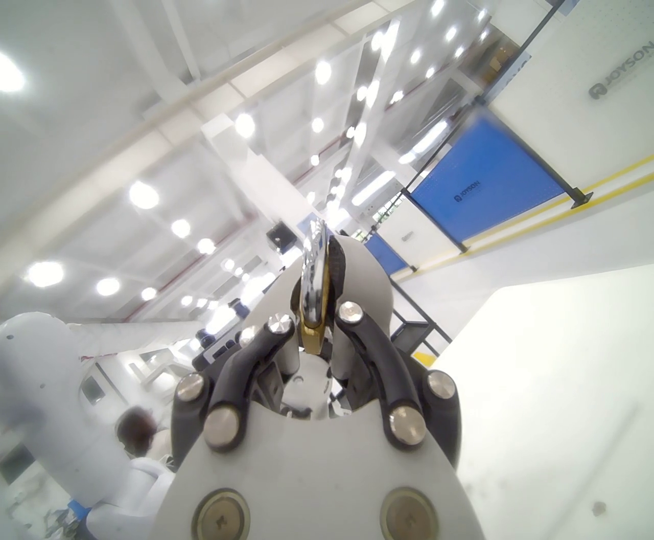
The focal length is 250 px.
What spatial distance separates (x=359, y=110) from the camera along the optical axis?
5028mm

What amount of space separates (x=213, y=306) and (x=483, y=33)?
357.61 inches

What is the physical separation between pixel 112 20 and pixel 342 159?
4480 millimetres

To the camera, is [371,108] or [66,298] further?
[371,108]

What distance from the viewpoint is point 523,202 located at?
221.1 cm

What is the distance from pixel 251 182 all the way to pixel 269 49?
1.662m

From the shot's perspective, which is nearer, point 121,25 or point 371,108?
point 121,25

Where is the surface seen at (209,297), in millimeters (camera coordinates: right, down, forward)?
(-2990, 1006, 6353)

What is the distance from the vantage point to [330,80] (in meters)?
3.947

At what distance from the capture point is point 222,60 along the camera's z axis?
9.548ft

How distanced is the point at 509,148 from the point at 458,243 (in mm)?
1327

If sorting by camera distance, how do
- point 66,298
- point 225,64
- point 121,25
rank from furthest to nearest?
point 66,298
point 225,64
point 121,25

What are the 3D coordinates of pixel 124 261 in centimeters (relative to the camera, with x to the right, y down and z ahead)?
(-326.4, 3.8, 390.4)

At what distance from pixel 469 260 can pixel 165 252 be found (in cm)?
486.7

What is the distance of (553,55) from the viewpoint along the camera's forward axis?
135.7 centimetres

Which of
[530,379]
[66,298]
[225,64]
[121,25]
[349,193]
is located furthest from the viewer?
[349,193]

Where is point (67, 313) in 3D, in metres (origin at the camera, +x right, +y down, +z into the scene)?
(-4.226, 0.899, 3.767)

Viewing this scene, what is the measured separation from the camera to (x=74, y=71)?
2055 mm

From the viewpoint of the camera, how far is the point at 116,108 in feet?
8.357

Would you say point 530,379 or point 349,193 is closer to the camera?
point 530,379

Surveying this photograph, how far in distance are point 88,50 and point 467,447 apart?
144.86 inches

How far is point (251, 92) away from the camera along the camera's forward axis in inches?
114.69

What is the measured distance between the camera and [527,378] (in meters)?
0.359
